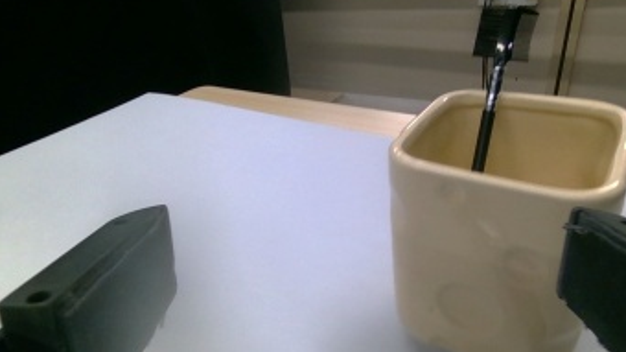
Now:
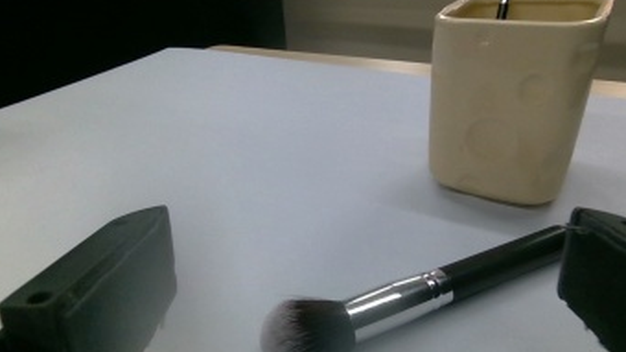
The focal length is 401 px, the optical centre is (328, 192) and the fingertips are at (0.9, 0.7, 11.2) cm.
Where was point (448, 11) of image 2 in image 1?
[409, 140]
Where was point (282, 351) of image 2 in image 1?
out of view
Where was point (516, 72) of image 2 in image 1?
[495, 240]
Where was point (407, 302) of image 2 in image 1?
out of view
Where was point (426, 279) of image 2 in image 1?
out of view
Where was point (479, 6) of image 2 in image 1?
[459, 108]
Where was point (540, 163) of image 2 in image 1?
[533, 344]
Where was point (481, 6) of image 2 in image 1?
[461, 108]
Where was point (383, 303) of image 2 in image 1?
out of view
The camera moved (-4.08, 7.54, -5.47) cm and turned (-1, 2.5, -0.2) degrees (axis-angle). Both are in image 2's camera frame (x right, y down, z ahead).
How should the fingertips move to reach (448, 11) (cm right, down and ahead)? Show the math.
Match in image 1: (409, 140)
Lens distortion: small
With the camera's turn undone = (409, 140) rotated by (1, -2.5, 0.2) degrees = (391, 134)
Disparity in y = 134 - 11 = 123 px
Pixels from centre = 134 - 192 = -58 px
Depth = (focal length · move down - pixels from centre · move ahead) / disparity = (401 · 7.54 - (-58) · (-5.47)) / 123 = (3023.54 - 317.26) / 123 = 2706.28 / 123 = 22.0 cm
Right of the camera = (x - centre x) · depth / focal length = (448 - 328) · 22.0 / 401 = 6.6 cm
Down from the camera = (y - centre y) · depth / focal length = (11 - 192) · 22.0 / 401 = -9.9 cm
From the fingertips = (right, down, depth) - fingertips = (6.6, -9.9, 22.0) - (0.9, 0.7, 11.2) = (5.7, -10.6, 10.8) cm
Between the fingers? no
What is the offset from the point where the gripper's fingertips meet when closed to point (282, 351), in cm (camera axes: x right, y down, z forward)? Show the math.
Match in image 1: out of view, so can't triangulate
Depth by eye ≈ 16.1 cm
Right of the camera = (x - centre x) · depth / focal length = (282 - 328) · 16.1 / 401 = -1.8 cm
Down from the camera = (y - centre y) · depth / focal length = (351 - 192) · 16.1 / 401 = 6.4 cm
From the fingertips = (right, down, depth) - fingertips = (-1.8, 6.4, 16.1) - (0.9, 0.7, 11.2) = (-2.7, 5.7, 4.9) cm
Between the fingers? no
